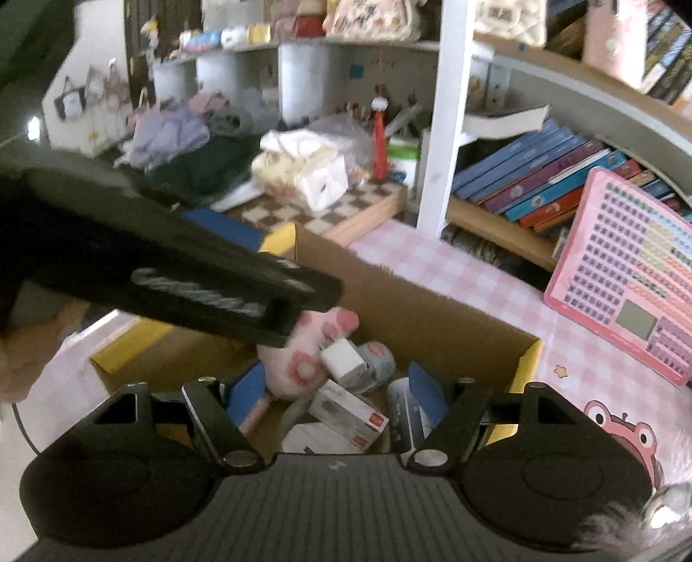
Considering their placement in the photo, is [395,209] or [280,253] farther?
[395,209]

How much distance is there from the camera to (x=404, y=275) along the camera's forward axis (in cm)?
43.7

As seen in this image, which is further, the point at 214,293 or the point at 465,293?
the point at 465,293

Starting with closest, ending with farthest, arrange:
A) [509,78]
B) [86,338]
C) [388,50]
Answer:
[86,338]
[509,78]
[388,50]

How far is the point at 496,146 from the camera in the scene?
460 millimetres

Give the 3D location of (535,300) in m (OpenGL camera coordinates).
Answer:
(0.291, -0.018, -0.405)

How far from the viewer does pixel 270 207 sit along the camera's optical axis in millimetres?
471

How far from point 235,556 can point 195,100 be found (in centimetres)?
85.7

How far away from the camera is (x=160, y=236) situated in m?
0.069

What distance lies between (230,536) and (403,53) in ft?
2.875

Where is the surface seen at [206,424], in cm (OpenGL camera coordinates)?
(-3.1, -3.2, -6.7)

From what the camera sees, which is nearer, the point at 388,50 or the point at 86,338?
the point at 86,338

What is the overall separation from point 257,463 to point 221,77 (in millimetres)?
1127

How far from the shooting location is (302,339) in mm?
268

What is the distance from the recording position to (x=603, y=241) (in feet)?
1.089

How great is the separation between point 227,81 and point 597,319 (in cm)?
116.1

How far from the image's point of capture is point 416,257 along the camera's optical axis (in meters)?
0.469

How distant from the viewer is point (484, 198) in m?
0.505

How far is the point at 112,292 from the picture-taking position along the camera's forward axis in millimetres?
62

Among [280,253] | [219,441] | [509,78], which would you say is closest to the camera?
[219,441]

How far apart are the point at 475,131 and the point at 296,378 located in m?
0.422

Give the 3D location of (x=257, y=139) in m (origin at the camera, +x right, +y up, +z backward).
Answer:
(-0.142, 0.273, -0.540)
